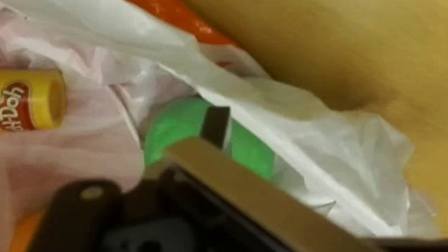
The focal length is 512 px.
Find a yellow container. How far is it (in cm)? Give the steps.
Position in the image: (12, 107)
Opposite edges: (5, 68), (5, 132)
Size in pixels = 132 - 68 = 64 px
Actual size ≈ 4.0 cm
Depth = focal length · actual size / size in pixels = 512 · 4.0 / 64 = 32.0 cm
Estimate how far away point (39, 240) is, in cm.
9.0
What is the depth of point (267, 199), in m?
0.10
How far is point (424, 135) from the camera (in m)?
0.36
